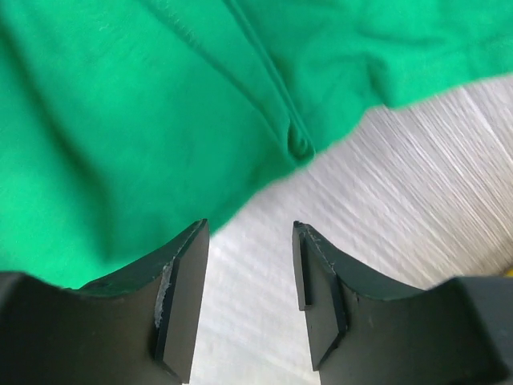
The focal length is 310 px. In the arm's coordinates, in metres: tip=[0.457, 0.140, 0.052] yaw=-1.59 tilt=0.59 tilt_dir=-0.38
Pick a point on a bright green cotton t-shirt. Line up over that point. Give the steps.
Bright green cotton t-shirt: at (115, 180)
Going straight down, the gripper lands at: (240, 207)
Gap right in the picture ≈ -0.061 m
Gap up in the picture ≈ 0.023 m
Picture right, in the arm's axes = (cos(yaw), sin(yaw)) = (cos(-1.59), sin(-1.59)) = (-0.019, -1.000)
Picture up, in the arm's axes = (-sin(yaw), cos(yaw)) = (1.000, -0.019)
Move = gap right × picture right + gap up × picture up = -0.061 × (-0.019, -1.000) + 0.023 × (1.000, -0.019) = (0.024, 0.061) m
Target = tip + move = (0.457, 0.140) + (0.024, 0.061) = (0.481, 0.201) m
Length of the move = √(0.024² + 0.061²) = 0.066 m
Lined up already (within 0.02 m)? 0.066 ≥ 0.02, so no
